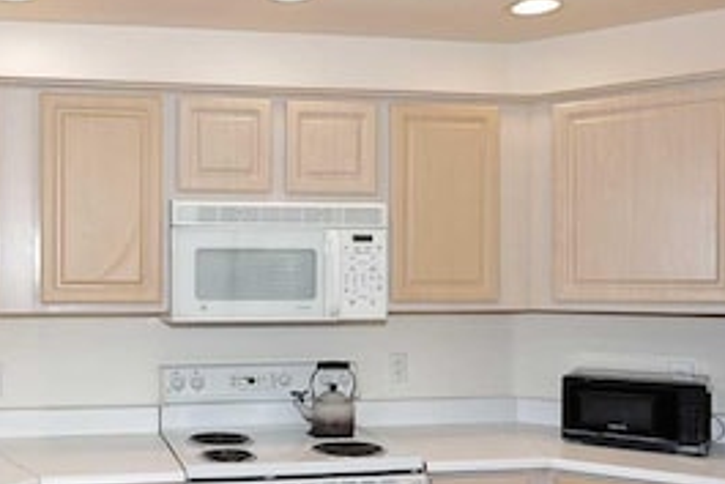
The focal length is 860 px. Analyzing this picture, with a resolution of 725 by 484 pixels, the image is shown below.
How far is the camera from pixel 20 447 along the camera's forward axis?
8.98 feet

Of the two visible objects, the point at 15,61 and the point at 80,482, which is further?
the point at 15,61

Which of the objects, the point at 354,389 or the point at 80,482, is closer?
the point at 80,482

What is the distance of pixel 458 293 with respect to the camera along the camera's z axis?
3238 millimetres

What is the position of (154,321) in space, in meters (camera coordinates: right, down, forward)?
(-0.77, 0.29, 3.11)

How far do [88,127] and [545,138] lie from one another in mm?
1642

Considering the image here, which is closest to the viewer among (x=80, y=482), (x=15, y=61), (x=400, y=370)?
(x=80, y=482)

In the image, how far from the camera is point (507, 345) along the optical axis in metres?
3.64

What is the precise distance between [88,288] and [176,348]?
0.52 metres

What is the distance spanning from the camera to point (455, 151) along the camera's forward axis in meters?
3.26

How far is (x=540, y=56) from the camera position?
11.7 feet

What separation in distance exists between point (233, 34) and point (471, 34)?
889mm

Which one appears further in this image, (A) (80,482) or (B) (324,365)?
(B) (324,365)

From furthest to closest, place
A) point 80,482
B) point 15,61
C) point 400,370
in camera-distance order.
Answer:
point 400,370 > point 15,61 > point 80,482

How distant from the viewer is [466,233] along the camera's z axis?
3.26 m

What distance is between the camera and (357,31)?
10.8 ft

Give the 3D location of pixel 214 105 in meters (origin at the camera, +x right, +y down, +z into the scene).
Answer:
(-0.51, -0.47, 2.93)

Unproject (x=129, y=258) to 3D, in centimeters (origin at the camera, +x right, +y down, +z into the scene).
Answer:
(-78, 5, 279)

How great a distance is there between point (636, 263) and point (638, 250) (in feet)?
0.15

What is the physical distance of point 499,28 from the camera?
11.0 feet

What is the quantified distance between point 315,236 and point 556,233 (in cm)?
88

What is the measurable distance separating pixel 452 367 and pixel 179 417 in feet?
3.66

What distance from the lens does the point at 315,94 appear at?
3048mm
